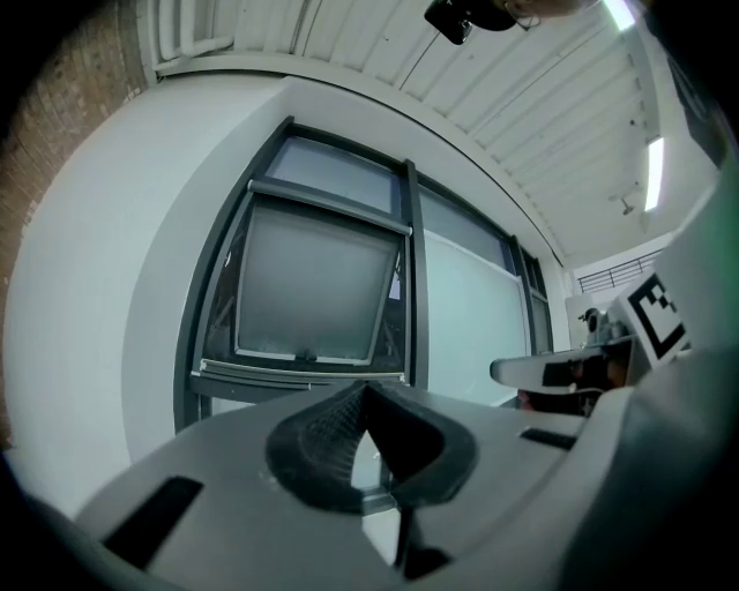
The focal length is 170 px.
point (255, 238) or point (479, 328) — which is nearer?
point (255, 238)

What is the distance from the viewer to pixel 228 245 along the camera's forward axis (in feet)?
1.778

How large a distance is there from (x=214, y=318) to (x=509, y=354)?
2.041 metres

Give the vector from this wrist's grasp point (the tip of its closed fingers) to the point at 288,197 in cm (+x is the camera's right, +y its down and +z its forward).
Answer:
(-36.4, -48.8, 56.8)

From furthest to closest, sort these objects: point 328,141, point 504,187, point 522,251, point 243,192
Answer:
point 522,251
point 504,187
point 328,141
point 243,192

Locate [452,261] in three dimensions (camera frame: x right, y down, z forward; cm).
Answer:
(59.9, -24.2, 116.3)

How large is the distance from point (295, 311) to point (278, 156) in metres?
1.003

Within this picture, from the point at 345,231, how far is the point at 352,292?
336mm

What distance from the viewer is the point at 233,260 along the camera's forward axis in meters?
0.642

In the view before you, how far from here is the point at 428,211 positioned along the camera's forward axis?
127.0 centimetres

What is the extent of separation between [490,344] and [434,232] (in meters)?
0.960

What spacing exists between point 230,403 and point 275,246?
733mm

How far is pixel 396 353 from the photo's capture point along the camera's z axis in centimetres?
80.2

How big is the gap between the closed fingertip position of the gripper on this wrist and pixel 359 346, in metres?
0.953

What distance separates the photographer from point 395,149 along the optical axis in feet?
3.513

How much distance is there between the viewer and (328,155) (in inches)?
40.67

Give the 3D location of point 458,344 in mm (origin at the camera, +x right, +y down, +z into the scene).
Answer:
(572, 311, 1005)

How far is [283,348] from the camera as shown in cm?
86.9

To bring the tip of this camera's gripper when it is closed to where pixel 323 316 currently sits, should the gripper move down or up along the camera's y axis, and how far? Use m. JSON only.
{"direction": "down", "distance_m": 0.064}

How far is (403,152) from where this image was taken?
1093 mm

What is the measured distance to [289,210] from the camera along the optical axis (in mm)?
774

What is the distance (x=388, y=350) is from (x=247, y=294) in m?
0.787

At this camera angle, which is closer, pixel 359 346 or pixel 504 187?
pixel 359 346

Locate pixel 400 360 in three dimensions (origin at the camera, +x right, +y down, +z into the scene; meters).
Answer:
(0.145, 0.298, 0.757)

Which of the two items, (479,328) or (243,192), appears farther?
(479,328)

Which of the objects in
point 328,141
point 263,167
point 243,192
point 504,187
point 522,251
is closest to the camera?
point 243,192

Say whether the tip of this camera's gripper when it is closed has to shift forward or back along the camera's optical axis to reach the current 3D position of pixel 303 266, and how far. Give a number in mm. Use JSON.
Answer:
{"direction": "forward", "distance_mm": 739}
